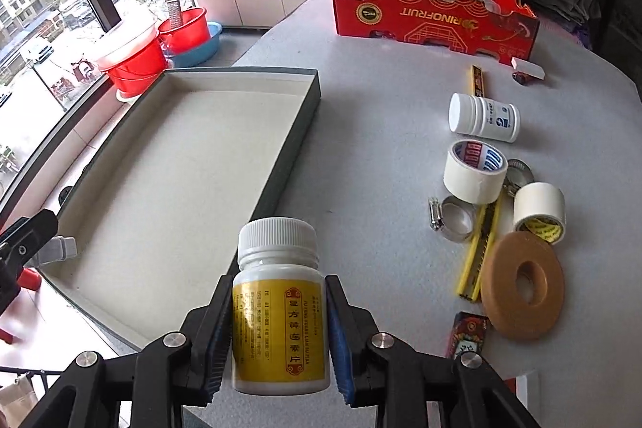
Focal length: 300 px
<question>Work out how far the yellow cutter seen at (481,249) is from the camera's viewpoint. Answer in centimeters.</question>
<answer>About 18.4cm from the camera.</answer>
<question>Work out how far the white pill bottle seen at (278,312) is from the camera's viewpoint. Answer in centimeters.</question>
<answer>About 8.9cm from the camera.</answer>
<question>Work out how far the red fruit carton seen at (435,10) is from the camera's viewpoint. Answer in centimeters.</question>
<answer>About 27.7cm from the camera.</answer>
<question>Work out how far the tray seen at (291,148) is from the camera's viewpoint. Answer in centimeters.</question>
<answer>About 24.5cm from the camera.</answer>
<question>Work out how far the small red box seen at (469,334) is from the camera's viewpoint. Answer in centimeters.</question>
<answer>About 15.4cm from the camera.</answer>
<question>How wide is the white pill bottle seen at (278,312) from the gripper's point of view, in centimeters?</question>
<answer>Probably around 3.1cm.</answer>
